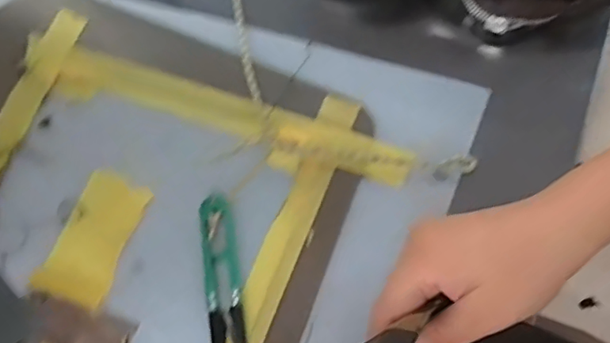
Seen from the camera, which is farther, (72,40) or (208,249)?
(72,40)

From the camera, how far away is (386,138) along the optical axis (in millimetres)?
367

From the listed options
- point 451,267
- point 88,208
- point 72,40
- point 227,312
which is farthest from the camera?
point 72,40

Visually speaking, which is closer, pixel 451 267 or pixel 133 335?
pixel 451 267

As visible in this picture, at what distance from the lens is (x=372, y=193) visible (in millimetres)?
357

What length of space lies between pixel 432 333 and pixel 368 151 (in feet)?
0.423

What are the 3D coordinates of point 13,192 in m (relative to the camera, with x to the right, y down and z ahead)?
(-0.189, 0.014, 0.395)

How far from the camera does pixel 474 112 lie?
363 mm

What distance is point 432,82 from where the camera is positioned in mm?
376

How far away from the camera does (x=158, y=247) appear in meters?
0.367

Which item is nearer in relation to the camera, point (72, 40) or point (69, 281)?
point (69, 281)

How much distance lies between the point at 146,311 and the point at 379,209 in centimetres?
15.3

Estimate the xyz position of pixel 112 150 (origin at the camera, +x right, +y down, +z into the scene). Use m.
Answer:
(-0.127, -0.014, 0.397)

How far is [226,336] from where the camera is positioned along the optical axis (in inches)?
13.27

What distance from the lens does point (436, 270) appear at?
271 mm

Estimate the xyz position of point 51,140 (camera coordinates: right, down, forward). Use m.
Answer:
(-0.170, -0.020, 0.407)

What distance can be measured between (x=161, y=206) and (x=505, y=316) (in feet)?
0.727

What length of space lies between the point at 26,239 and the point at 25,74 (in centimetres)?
11.8

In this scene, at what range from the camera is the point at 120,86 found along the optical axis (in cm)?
40.8

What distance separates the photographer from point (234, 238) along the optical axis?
0.357 meters

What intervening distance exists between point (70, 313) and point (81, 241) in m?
0.045

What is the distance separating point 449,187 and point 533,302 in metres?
0.098

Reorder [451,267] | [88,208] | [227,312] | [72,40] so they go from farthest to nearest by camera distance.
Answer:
[72,40]
[88,208]
[227,312]
[451,267]
